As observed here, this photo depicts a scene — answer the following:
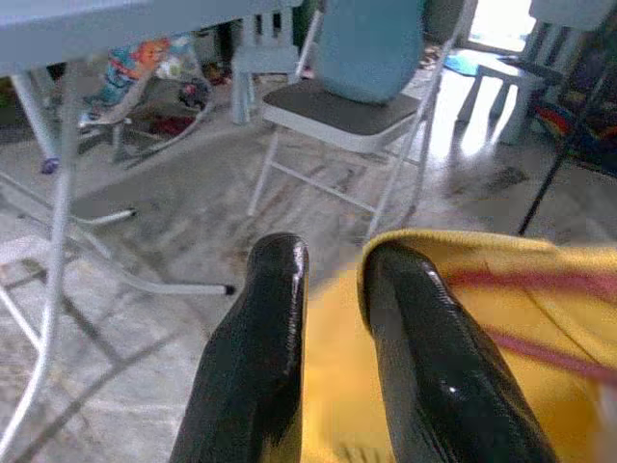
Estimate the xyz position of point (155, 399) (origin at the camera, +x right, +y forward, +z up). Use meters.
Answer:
(-0.324, 0.809, -0.349)

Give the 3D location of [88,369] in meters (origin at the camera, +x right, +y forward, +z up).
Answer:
(-0.487, 0.849, -0.301)

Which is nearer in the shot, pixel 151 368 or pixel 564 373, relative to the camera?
pixel 564 373

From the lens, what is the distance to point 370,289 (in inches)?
3.59

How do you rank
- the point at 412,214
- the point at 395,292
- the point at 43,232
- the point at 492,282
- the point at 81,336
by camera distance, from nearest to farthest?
the point at 395,292, the point at 492,282, the point at 43,232, the point at 81,336, the point at 412,214

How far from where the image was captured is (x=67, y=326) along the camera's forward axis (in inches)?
36.33

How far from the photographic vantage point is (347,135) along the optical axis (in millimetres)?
863

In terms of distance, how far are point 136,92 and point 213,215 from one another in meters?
0.523

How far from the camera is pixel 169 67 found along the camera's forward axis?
1406 mm

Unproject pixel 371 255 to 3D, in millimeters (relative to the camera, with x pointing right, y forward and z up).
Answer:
(14, 91, -5)

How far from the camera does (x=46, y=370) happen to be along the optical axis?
29.01 inches

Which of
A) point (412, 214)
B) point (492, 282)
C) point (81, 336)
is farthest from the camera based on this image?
point (412, 214)

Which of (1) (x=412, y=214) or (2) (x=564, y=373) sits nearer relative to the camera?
(2) (x=564, y=373)

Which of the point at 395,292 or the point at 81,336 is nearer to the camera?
the point at 395,292

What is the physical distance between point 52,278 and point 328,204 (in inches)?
31.81

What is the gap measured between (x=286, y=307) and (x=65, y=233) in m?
0.745

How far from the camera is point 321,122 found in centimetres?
88.9

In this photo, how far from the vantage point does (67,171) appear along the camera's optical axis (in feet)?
2.073

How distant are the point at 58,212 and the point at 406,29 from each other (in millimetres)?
830

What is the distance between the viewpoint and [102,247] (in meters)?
1.007

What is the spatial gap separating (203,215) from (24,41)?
2.809ft

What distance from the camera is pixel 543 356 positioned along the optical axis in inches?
4.02

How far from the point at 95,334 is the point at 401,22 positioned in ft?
3.361
